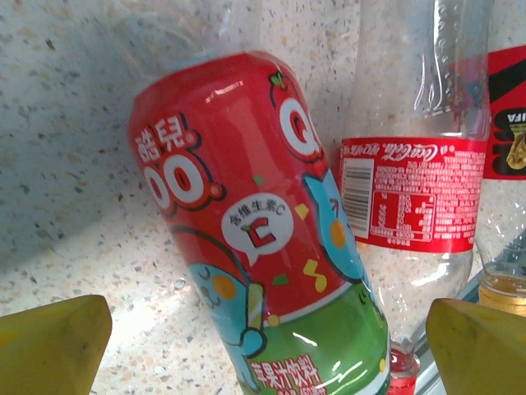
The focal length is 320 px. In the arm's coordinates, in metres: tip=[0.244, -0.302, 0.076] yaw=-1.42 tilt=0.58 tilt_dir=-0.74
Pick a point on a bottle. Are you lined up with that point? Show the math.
Bottle: at (225, 144)
Where the gripper would land: (266, 314)
Error right in the image ~ -0.011 m
Error up in the image ~ 0.049 m
Image right, in the arm's axes = (cos(yaw), sin(yaw)) = (cos(-1.42), sin(-1.42)) = (0.150, -0.989)
Image up, in the arm's axes = (-sin(yaw), cos(yaw)) = (0.989, 0.150)
Move = error right * image right + error up * image up = -0.011 * (0.150, -0.989) + 0.049 * (0.989, 0.150) = (0.047, 0.018) m
Goal = tip + move = (0.244, -0.302) + (0.047, 0.018) = (0.291, -0.284) m
Distance to move = sqrt(0.047**2 + 0.018**2) = 0.050 m
Lined up (within 0.02 m)? 0.050 >= 0.02, so no
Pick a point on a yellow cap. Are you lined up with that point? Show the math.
Yellow cap: at (490, 298)
Where the gripper would land: (266, 314)
Error right in the image ~ 0.169 m
Error up in the image ~ -0.040 m (as if seen from straight overhead; perspective puts the point's pixel above the landing spot)
Image right, in the arm's axes = (cos(yaw), sin(yaw)) = (cos(-1.42), sin(-1.42)) = (0.150, -0.989)
Image up, in the arm's axes = (-sin(yaw), cos(yaw)) = (0.989, 0.150)
Move = error right * image right + error up * image up = 0.169 * (0.150, -0.989) + (-0.040) * (0.989, 0.150) = (-0.014, -0.173) m
Goal = tip + move = (0.244, -0.302) + (-0.014, -0.173) = (0.230, -0.475) m
Distance to move = sqrt((-0.014)**2 + (-0.173)**2) = 0.174 m
Lined up (within 0.02 m)? 0.174 >= 0.02, so no
